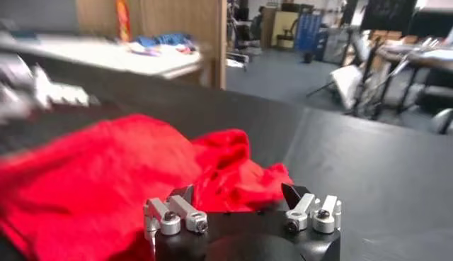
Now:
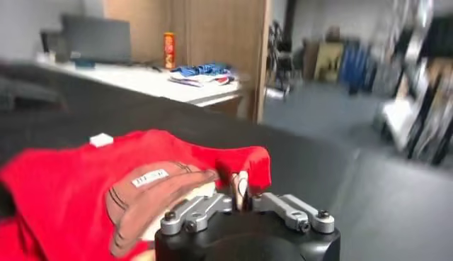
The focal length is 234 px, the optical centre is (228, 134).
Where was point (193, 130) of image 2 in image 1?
[160, 99]
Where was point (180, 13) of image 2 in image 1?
out of view
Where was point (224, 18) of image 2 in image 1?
out of view
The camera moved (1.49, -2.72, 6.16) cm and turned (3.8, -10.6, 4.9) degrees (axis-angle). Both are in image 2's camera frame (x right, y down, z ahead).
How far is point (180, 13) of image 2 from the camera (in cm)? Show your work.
In image 1: out of view, so can't triangulate
Depth ≈ 139.8 cm
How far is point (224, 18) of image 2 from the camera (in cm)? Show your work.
In image 1: out of view, so can't triangulate
Depth ≈ 132.7 cm
